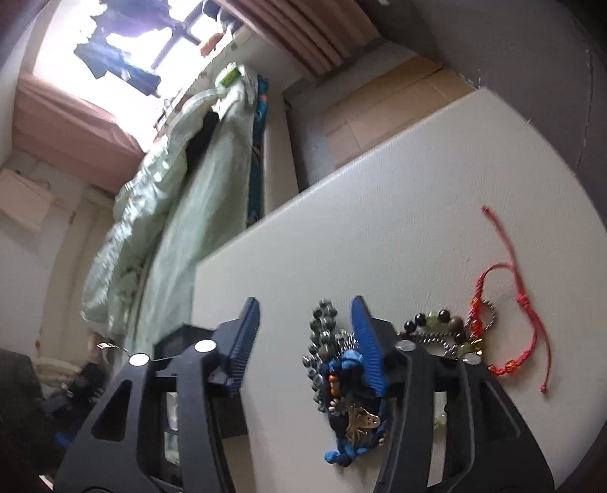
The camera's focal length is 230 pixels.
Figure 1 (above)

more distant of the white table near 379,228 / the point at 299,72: the point at 299,72
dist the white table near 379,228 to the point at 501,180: 10.3 centimetres
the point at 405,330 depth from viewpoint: 13.1 centimetres
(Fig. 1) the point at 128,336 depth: 62.7 centimetres
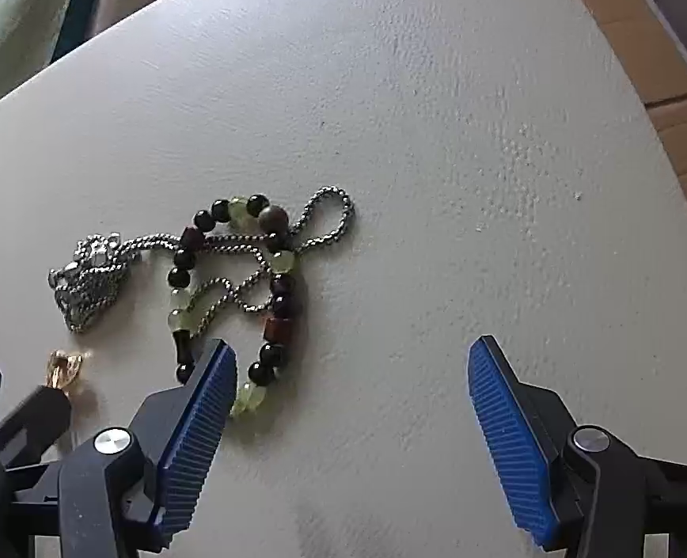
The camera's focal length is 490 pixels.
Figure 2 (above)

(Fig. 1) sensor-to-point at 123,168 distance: 153.1 centimetres
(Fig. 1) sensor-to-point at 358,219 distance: 19.0 centimetres
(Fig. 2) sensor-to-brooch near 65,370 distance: 18.0 centimetres
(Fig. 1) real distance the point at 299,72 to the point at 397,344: 160.4 centimetres
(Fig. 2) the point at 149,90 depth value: 20.7 centimetres
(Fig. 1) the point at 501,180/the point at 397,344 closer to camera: the point at 397,344
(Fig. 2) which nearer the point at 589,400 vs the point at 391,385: the point at 589,400
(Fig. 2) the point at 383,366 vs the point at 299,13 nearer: the point at 383,366
